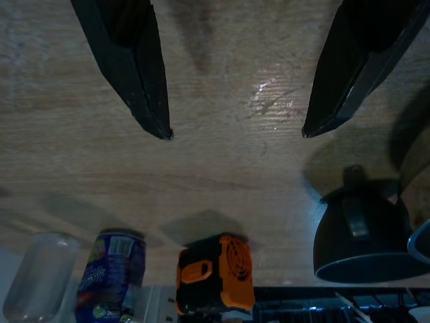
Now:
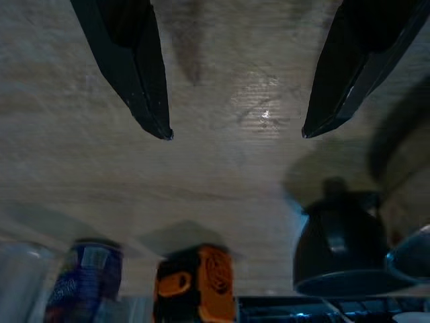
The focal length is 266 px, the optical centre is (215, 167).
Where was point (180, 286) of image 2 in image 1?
[202, 273]
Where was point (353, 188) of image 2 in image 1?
[373, 175]
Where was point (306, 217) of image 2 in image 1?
[326, 205]
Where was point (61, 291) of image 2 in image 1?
[91, 278]
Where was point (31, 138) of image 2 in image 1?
[68, 132]
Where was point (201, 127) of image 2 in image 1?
[228, 118]
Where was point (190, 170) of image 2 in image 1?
[215, 160]
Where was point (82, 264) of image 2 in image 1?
[110, 253]
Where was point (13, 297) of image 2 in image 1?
[46, 284]
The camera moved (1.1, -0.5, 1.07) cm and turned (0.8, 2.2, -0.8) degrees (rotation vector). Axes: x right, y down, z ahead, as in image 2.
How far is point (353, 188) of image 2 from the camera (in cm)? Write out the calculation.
Match in image 1: (373, 175)
Lens distortion: small
Without the rotation = (373, 175) rotated by (-0.8, -2.2, 0.8) degrees = (359, 181)
Shift in y = 181 − 188 = -7 px, too small to triangulate
Depth ≈ 22.0 cm
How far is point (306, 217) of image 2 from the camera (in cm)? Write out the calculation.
Match in image 1: (326, 205)
Lens distortion: small
Without the rotation = (326, 205) rotated by (-0.8, -2.2, 0.8) degrees = (314, 210)
Shift in x = 314 − 306 = 8 px, too small to triangulate
Depth ≈ 26.1 cm
